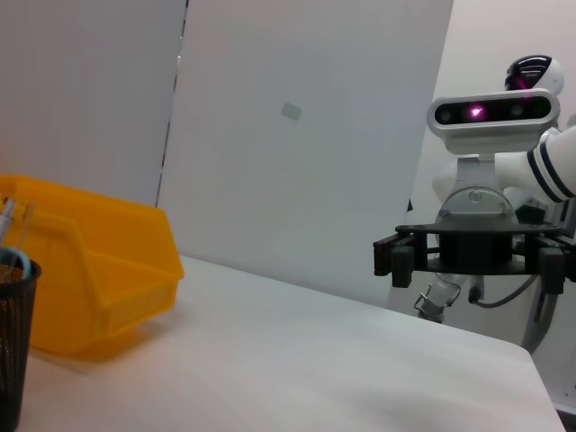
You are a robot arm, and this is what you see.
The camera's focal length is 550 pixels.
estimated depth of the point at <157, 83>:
83.8 cm
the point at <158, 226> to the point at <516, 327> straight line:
193.1 cm
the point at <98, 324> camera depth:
44.6 cm
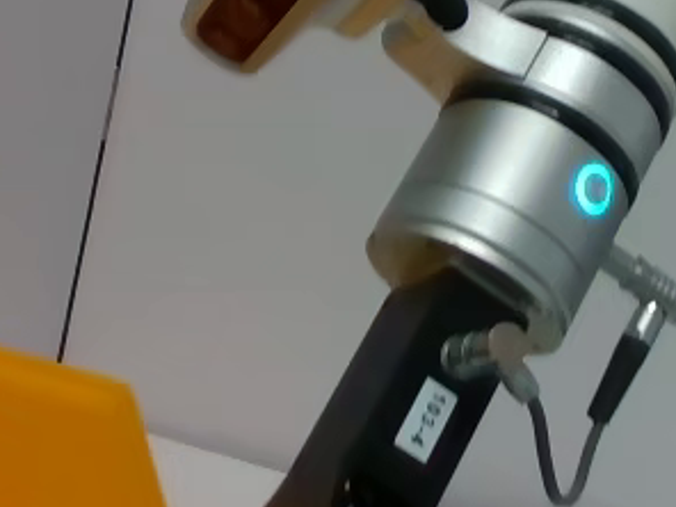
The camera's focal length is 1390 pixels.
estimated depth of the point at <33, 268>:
83.2 cm
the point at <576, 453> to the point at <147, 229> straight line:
29.1 cm
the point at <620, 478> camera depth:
80.7 cm
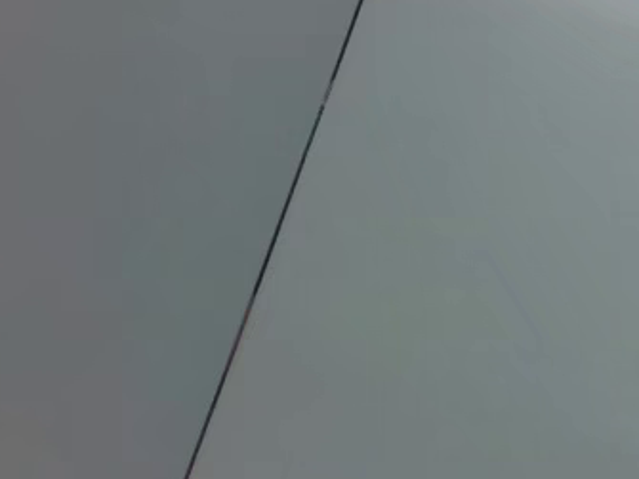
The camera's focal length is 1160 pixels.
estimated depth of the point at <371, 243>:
86.1 cm
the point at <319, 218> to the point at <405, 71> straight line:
12.9 cm
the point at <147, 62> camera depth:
66.8 cm
